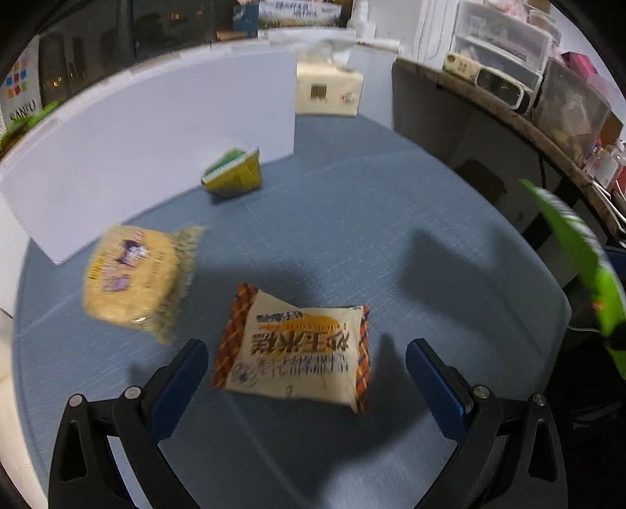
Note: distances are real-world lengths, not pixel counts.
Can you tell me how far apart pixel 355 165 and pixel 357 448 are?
0.247 meters

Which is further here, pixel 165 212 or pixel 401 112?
pixel 401 112

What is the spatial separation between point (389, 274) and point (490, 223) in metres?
0.164

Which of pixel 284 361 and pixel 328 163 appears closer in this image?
pixel 284 361

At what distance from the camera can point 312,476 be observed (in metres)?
0.088

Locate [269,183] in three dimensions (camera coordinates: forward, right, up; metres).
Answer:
(0.206, -0.035, 0.079)

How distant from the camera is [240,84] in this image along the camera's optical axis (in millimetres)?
142

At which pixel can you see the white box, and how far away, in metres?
[149, 133], 0.130 metres

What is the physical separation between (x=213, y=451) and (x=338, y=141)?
318mm

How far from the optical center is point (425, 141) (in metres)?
0.775

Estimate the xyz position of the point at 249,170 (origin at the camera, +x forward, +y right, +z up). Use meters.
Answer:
(0.177, -0.047, 0.081)

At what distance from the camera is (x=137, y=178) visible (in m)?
0.152

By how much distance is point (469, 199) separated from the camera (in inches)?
9.01

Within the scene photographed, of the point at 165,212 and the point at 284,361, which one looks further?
the point at 165,212

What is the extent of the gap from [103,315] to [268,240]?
127 mm

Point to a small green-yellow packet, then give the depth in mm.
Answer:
(235, 176), 168 mm

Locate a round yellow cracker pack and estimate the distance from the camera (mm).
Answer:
[133,274], 122 mm

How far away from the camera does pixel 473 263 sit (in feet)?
0.569

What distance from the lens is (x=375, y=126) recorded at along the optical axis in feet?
1.027

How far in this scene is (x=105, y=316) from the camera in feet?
0.357
